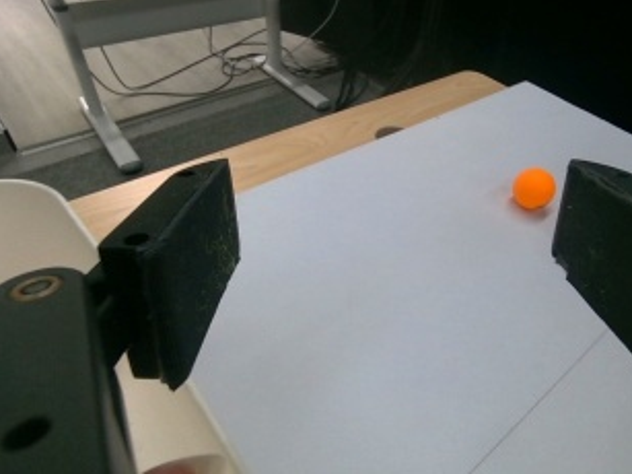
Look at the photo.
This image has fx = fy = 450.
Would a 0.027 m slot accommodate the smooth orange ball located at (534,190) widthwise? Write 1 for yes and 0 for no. 0
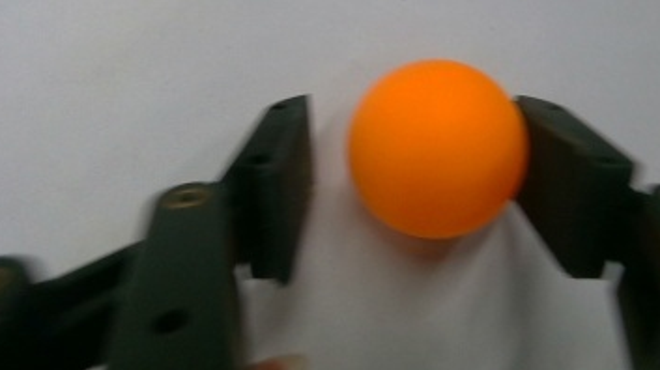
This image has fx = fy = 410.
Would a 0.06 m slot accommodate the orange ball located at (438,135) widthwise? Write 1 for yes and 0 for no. 1
